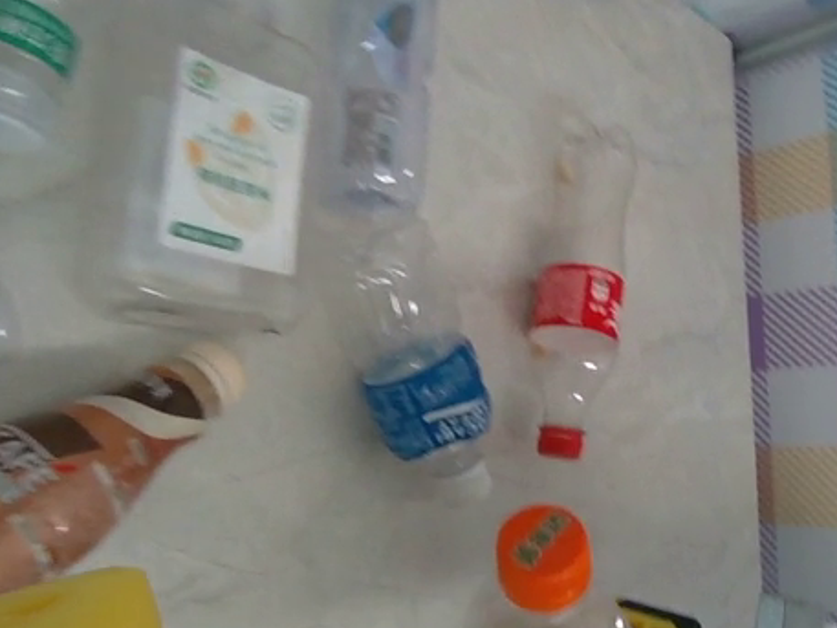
[request] If a robot used the white label near x=237, y=127's position as its estimate of where the red-labelled bottle near x=576, y=334 is, which way would that estimate be off in the image, left or right?
[reply] Left
[request] Would sliding the red-labelled bottle near x=576, y=334 leftward in the image start closing the horizontal gap to the white label near x=237, y=127?
[reply] Yes
